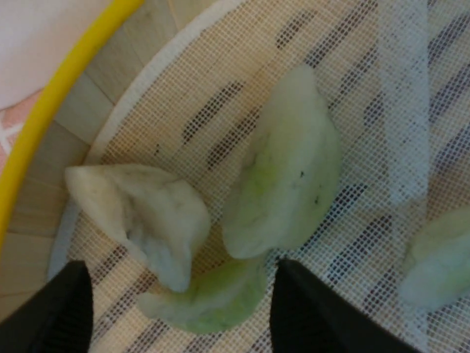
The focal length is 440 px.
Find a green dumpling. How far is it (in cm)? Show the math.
Position in the image: (214, 299)
Edges: (200, 275), (221, 331)
Size in pixels = sqrt((221 - 200)^2 + (331 - 275)^2) = 60 px
Real size ≈ 1.8 cm
Depth = focal length * real size / size in pixels = 440 * 1.8 / 60 = 13.2 cm
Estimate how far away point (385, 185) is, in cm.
13.9
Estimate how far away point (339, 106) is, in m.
0.144
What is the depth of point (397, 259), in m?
0.135
